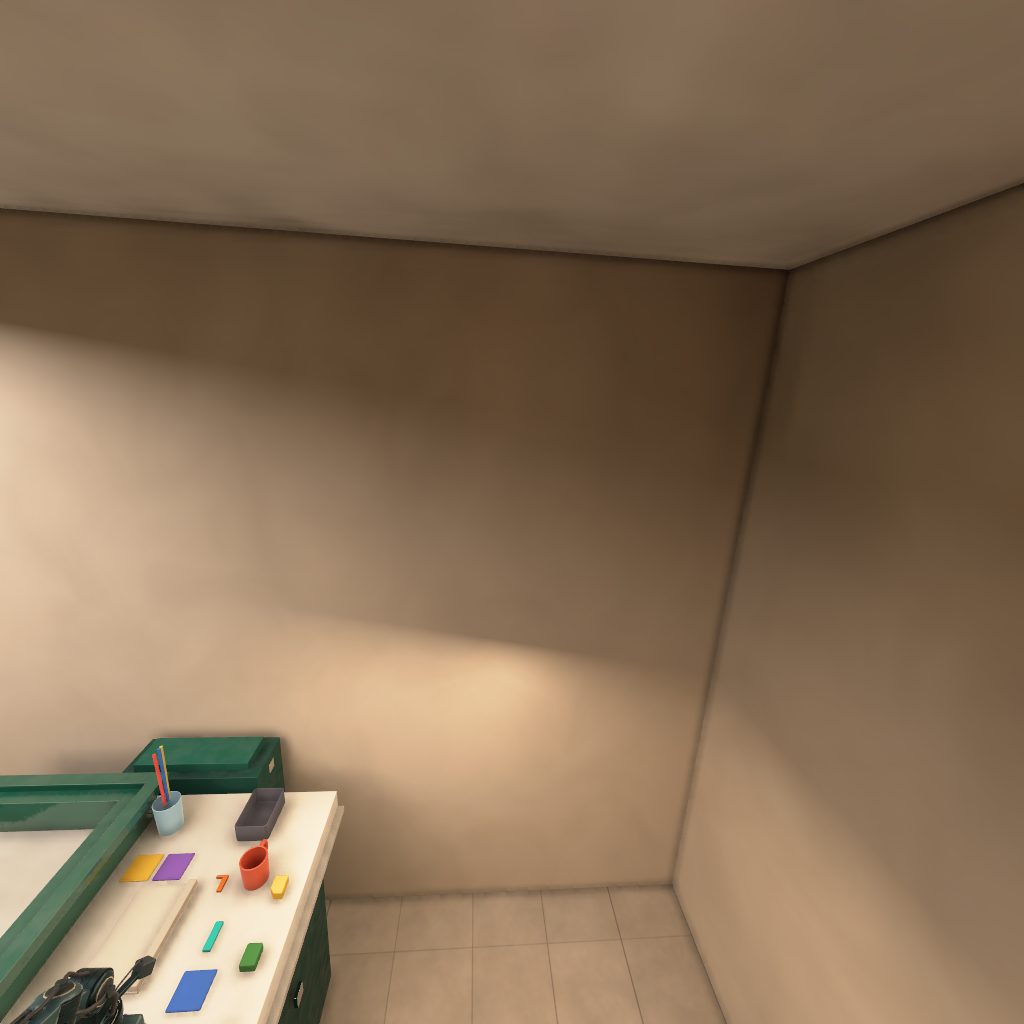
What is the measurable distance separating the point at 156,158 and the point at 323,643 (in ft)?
4.457

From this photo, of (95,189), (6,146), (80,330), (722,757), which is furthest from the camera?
(722,757)

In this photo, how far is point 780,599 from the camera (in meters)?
1.387

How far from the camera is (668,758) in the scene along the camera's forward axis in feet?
6.096

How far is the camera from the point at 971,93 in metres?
0.577

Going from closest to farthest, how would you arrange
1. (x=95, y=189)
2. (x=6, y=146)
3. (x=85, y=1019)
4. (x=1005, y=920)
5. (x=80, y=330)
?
(x=85, y=1019), (x=1005, y=920), (x=6, y=146), (x=95, y=189), (x=80, y=330)

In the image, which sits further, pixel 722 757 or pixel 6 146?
pixel 722 757

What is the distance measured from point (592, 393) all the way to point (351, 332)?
75.4cm

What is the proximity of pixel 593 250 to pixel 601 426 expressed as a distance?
0.505 meters

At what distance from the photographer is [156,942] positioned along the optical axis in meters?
1.039

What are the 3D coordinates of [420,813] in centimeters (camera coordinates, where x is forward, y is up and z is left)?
(183.7, -122.2, 37.1)

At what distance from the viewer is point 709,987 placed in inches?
66.91

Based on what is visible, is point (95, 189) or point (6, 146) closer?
point (6, 146)

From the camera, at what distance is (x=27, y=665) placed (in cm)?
154.1

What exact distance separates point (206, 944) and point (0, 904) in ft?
1.825

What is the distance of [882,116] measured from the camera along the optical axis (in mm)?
632

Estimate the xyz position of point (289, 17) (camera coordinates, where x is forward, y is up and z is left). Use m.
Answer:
(0.511, 0.558, 0.251)

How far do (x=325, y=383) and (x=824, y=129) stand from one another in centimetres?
125.7

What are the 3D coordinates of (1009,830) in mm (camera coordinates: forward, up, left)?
(789, -554, -866)

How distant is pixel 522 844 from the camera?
6.306 feet

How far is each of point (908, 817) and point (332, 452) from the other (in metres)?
1.708

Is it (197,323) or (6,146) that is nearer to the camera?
(6,146)

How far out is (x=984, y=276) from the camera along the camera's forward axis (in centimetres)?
85.2
